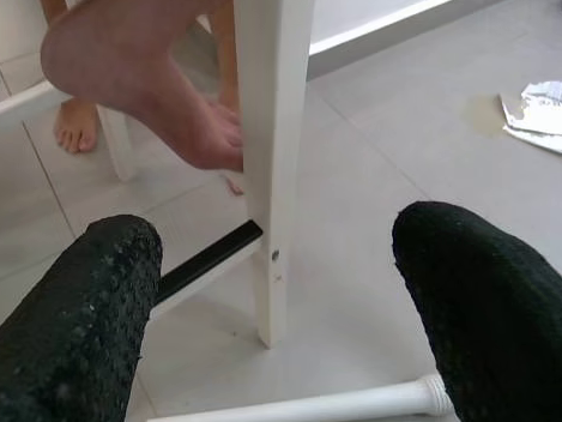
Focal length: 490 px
How far is the spot at pixel (273,188) from where the picture was taken?
Options: 29.1 in | 11.1 in | 47.1 in | 17.9 in
=> 17.9 in
What distance separates the spot at pixel (263,419) from the camera?
Options: 26.6 in | 46.5 in
=> 26.6 in
Does the spot at pixel (32,260) appear closer to the camera than the spot at pixel (270,190) in this picture?
Options: No | Yes
=> No
What depth would a depth sensor at the camera report for the spot at pixel (538,108)?
Options: 42.7 in | 24.1 in
=> 42.7 in
Can you see whether the spot at pixel (66,127) or the spot at pixel (399,23) is farther from the camera?
Options: the spot at pixel (66,127) | the spot at pixel (399,23)
=> the spot at pixel (399,23)
If you stretched a string from the spot at pixel (32,260) straight to the spot at pixel (66,127), how long would it be?
Options: 12.3 in | 8.4 in
=> 12.3 in
